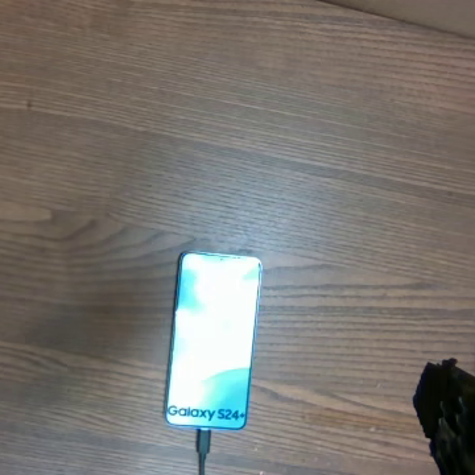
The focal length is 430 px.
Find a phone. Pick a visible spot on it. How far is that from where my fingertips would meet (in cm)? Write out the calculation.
Where the fingertips would meet: at (191, 390), depth ≈ 9.5 cm
Phone: at (218, 284), depth ≈ 39.2 cm
Ahead = object depth − fingertip depth = 39.2 − 9.5 = 29.7 cm
Right of the fingertips ≈ 2.1 cm
Down from the fingertips ≈ 0.8 cm
Straight-line distance = √(ahead² + right² + down²) = √(29.7² + 2.1² + 0.8²) = 29.8 cm
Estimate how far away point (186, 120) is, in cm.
40.5
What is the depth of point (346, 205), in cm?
41.7
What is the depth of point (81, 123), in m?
0.40
